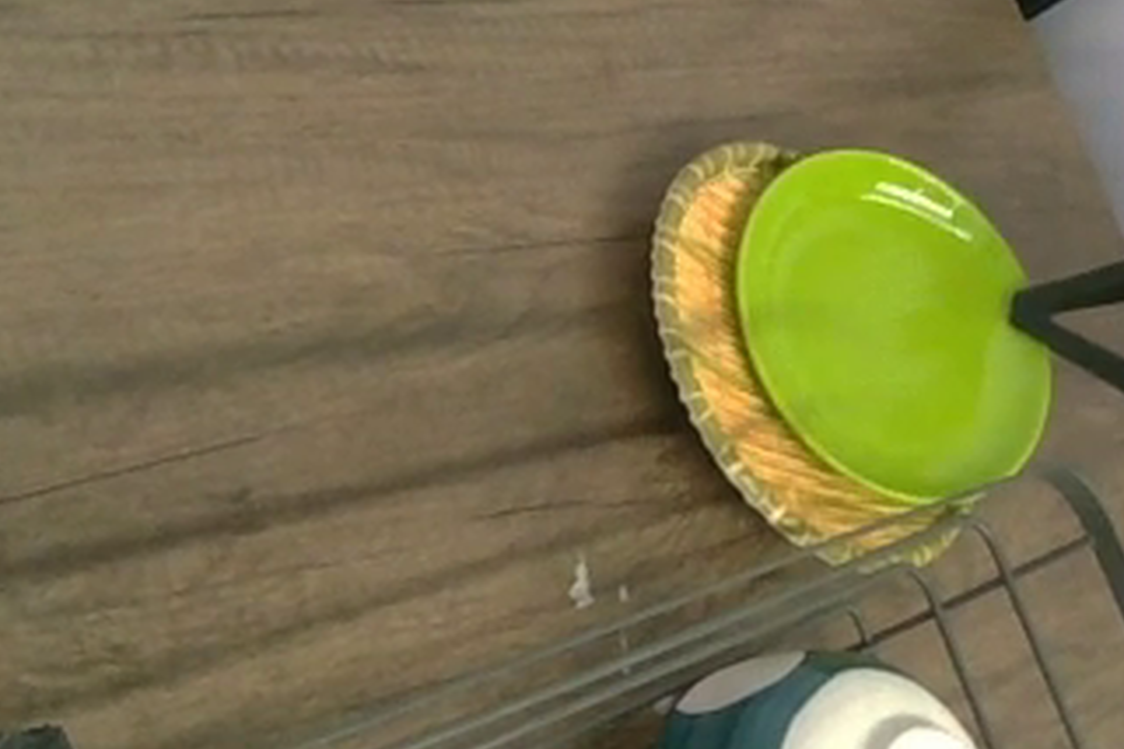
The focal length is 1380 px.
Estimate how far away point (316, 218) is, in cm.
42.4
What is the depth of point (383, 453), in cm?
40.5
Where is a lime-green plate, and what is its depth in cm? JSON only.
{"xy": [891, 355], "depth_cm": 56.3}
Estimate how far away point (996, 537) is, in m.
0.598
